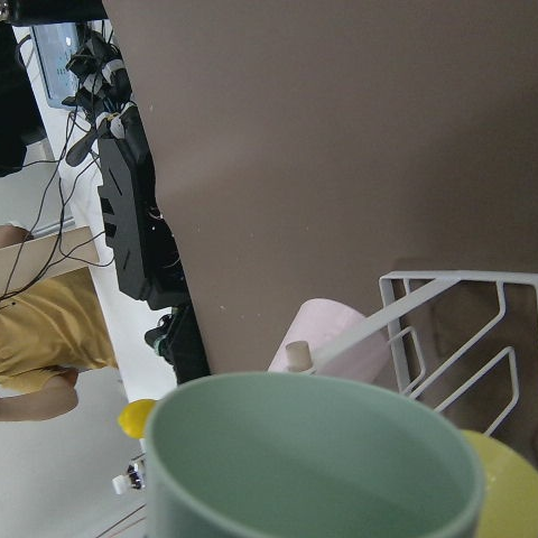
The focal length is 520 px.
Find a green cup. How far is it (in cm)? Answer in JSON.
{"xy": [263, 454], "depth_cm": 16.3}
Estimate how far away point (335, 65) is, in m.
0.427
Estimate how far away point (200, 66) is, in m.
0.564
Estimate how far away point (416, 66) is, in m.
0.373
